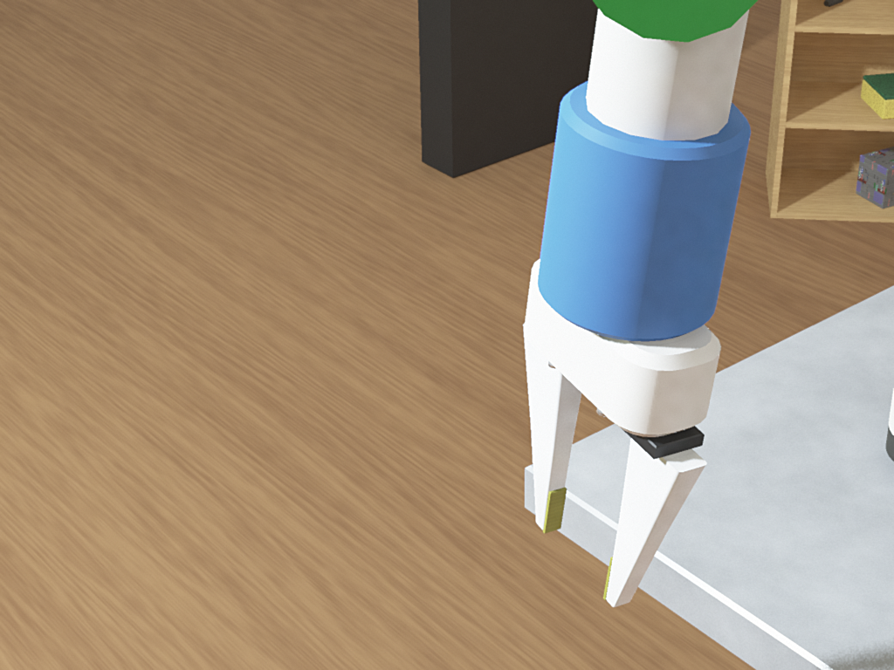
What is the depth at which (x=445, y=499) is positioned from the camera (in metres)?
1.94

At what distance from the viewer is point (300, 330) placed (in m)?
2.28

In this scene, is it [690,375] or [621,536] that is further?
[621,536]

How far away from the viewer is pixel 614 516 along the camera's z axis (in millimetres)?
852

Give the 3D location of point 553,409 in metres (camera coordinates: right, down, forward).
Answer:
(0.042, 0.030, 0.663)

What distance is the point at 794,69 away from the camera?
2.60 meters

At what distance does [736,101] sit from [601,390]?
2.42 m

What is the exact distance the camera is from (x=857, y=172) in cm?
266.5

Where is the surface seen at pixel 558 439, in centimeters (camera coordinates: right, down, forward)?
(4.5, 4.2, 66.9)

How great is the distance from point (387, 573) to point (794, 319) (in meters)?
0.77

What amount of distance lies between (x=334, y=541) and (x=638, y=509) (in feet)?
4.20

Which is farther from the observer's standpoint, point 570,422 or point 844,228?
point 844,228

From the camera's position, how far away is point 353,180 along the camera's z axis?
8.820 ft

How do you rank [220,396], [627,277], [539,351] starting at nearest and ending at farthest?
[627,277] → [539,351] → [220,396]

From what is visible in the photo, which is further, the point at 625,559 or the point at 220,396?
the point at 220,396

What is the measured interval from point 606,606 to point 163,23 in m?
1.95

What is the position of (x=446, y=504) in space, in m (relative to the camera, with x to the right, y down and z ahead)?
(-0.001, 0.198, 1.932)

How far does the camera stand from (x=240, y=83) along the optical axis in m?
3.05

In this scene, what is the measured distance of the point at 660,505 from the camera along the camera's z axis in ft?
2.00

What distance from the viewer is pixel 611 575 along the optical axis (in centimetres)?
65.2

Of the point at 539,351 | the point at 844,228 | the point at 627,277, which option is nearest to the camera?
the point at 627,277

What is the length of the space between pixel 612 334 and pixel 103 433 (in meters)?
1.57

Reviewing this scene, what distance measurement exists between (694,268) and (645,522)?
0.345 feet
